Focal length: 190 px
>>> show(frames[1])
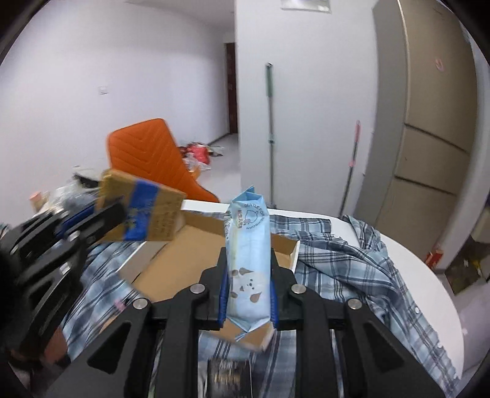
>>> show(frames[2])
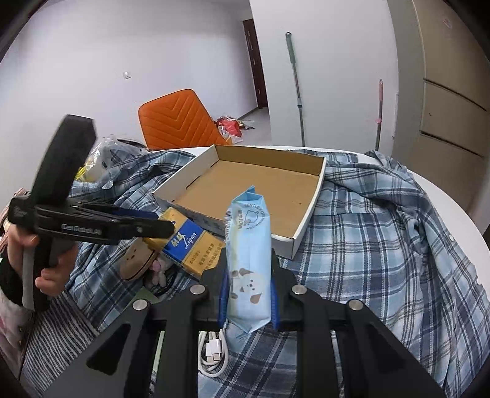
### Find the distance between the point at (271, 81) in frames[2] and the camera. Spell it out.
One hundred seventeen centimetres.

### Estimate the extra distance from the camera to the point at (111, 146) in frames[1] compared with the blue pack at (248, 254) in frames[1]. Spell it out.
Fifty-nine centimetres.

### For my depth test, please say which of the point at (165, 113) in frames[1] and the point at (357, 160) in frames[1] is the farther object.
The point at (165, 113) in frames[1].

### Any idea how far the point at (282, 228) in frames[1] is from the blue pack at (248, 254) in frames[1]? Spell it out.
Thirty centimetres.

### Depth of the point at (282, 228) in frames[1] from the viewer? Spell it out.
Thirty-nine centimetres.

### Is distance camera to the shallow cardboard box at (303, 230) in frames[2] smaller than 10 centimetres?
No.

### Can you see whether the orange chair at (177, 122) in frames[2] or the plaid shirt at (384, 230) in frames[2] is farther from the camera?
The orange chair.

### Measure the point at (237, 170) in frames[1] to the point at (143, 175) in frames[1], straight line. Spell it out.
One hundred seventy-three centimetres.

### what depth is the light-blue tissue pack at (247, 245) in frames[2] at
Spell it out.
Ten centimetres.

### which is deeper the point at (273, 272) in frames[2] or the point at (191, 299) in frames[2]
The point at (273, 272) in frames[2].

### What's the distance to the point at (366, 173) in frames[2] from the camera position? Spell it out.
Twenty-five centimetres.

